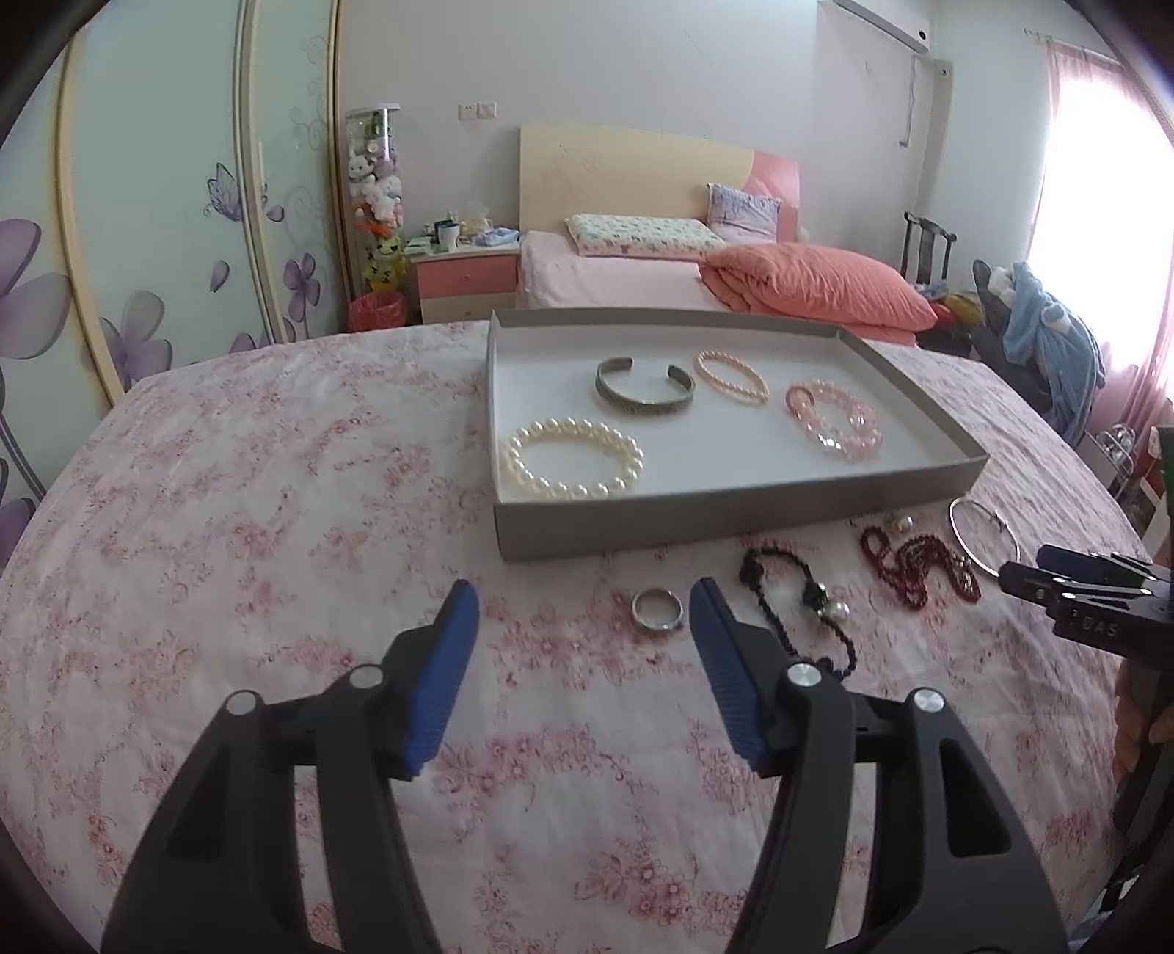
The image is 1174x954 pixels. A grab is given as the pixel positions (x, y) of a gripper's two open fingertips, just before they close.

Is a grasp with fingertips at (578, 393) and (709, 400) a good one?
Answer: Yes

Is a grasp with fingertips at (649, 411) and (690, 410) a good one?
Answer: No

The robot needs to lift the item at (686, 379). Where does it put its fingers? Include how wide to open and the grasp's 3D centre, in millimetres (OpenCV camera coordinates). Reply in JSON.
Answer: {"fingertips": [[592, 404], [702, 390]], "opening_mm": 81, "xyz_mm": [43, -54, 291]}

